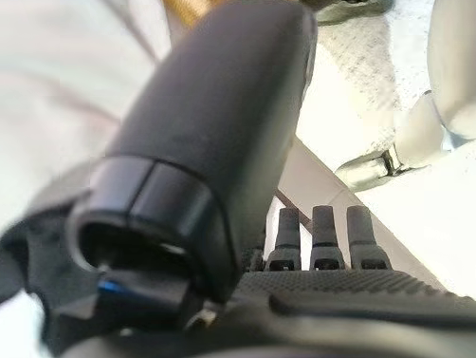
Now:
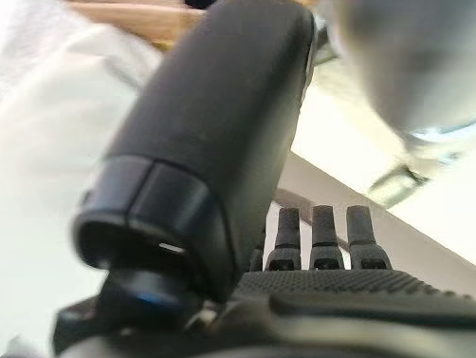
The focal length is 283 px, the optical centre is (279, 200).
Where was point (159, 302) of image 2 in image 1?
on the gripper
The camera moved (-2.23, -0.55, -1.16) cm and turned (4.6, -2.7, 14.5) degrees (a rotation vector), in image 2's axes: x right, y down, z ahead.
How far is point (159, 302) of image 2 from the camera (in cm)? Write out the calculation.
In image 1: it moves with the camera, so can't triangulate
Depth by eye ≈ 5.1 cm
